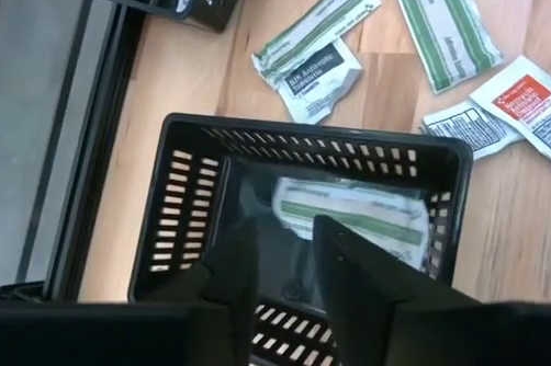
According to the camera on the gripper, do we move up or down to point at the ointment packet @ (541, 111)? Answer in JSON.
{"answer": "up"}
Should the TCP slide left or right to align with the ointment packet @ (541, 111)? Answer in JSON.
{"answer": "right"}
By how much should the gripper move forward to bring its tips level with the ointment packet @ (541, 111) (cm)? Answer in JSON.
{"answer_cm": 7.1}
